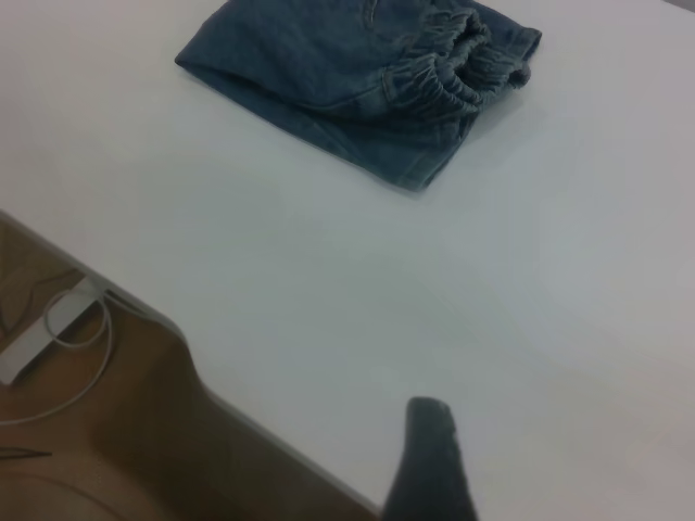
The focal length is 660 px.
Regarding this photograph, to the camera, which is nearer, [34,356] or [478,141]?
[478,141]

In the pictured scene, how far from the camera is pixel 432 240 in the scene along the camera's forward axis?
0.498m

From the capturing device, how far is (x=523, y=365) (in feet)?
1.460

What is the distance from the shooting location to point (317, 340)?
448 mm

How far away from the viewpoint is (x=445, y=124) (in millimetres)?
529

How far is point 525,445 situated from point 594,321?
10.9cm

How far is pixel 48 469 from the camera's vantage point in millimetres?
1240

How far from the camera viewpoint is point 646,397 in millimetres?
436

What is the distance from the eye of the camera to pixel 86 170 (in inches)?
20.73

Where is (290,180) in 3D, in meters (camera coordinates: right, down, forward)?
(-0.041, -0.069, 0.525)

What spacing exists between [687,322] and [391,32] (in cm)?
32.9

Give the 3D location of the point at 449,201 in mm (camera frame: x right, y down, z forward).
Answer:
(84, -51, 519)

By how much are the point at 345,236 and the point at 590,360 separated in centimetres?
19.2

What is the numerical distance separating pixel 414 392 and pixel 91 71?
404 mm

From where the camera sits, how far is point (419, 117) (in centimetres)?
52.3

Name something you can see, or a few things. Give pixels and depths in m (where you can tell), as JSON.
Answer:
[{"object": "looped white cable", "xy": [109, 342]}, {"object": "white power strip", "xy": [38, 331], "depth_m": 1.396}]

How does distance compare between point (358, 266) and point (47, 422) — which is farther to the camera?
point (47, 422)
